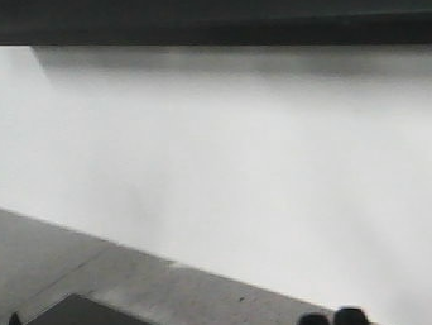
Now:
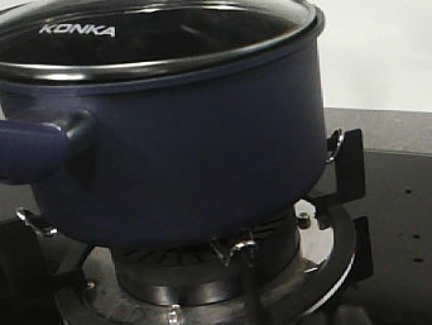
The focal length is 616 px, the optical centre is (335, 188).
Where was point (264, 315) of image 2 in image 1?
out of view
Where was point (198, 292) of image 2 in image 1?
out of view
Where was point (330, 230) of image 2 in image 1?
out of view
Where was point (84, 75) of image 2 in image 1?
out of view
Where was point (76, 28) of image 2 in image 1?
out of view
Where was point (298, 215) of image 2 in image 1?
out of view
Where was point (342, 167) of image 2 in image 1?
out of view
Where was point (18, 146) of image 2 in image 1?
out of view
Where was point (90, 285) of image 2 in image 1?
out of view
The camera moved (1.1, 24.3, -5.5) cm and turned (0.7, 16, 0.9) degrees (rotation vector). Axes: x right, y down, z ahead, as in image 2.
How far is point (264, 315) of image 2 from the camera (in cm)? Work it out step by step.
Match in image 1: out of view, so can't triangulate
Estimated depth: about 32.0 cm
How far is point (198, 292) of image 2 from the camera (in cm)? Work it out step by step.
Match in image 1: out of view, so can't triangulate
Estimated depth: about 33.0 cm
